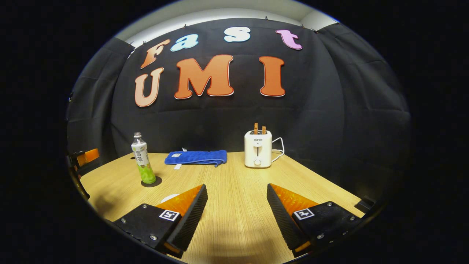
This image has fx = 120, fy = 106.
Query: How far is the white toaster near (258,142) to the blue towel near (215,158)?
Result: 291 mm
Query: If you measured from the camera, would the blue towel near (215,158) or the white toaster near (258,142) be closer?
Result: the white toaster
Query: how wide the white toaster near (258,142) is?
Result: 139 mm
